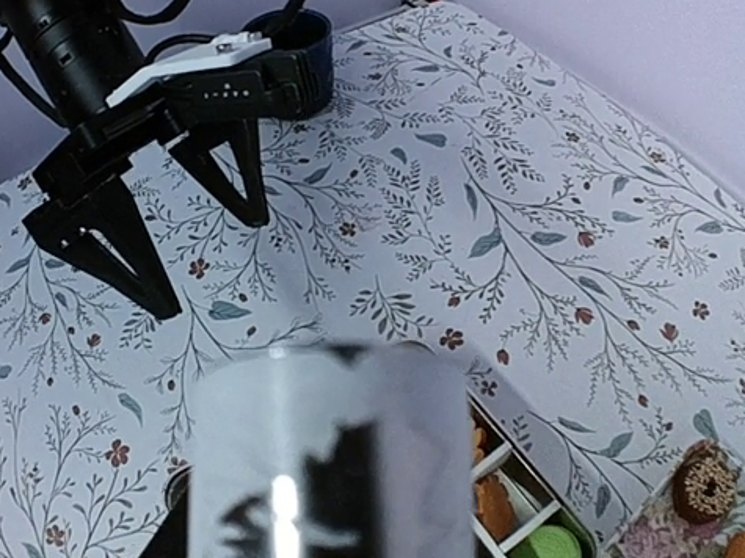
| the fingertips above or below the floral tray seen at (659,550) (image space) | Above |
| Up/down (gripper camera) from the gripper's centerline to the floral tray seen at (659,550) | Down |
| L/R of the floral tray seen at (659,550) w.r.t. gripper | Right |
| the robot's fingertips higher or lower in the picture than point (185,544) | Higher |
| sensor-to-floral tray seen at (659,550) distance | 23.4 cm |
